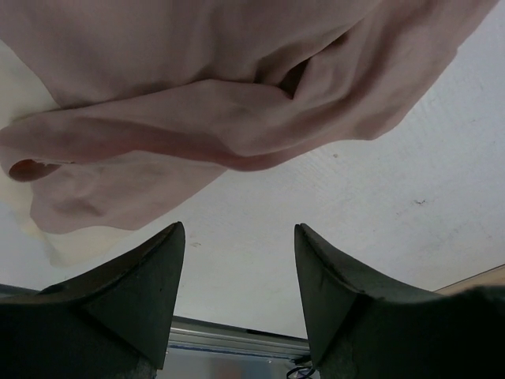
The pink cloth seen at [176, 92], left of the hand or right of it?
left
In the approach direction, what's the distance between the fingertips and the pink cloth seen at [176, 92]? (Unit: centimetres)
4.3cm
